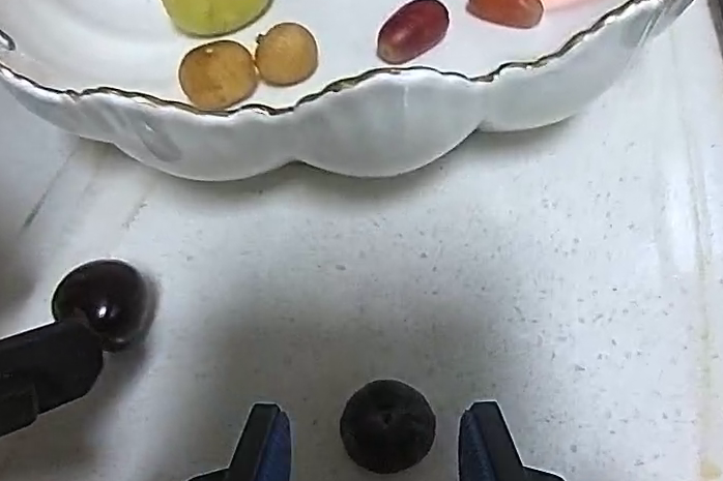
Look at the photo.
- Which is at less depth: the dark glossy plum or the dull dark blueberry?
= dull dark blueberry
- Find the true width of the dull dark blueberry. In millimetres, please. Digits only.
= 23
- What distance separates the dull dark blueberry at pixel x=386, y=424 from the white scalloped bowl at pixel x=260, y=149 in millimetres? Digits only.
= 73
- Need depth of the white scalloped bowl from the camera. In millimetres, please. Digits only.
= 156
